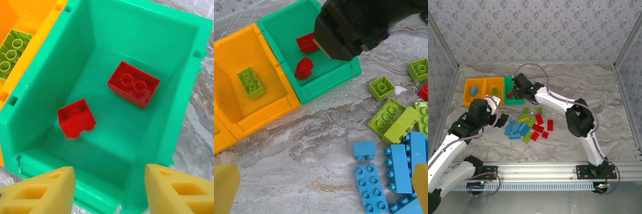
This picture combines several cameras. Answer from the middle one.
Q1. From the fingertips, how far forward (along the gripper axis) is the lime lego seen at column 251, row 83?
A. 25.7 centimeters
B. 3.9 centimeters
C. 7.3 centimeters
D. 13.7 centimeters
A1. A. 25.7 centimeters

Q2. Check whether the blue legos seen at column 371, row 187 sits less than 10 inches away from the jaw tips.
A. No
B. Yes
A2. B. Yes

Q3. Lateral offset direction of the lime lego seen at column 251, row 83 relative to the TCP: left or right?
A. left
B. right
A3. A. left

